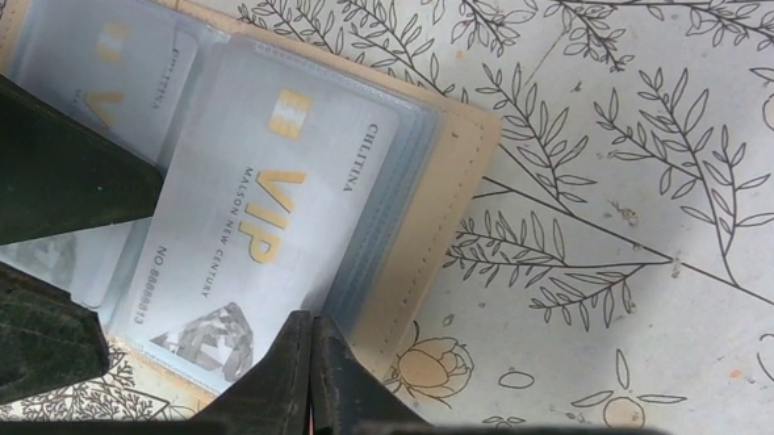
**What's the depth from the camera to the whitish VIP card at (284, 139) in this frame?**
15 cm

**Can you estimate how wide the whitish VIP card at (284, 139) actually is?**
5 cm

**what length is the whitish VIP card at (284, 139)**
9 cm

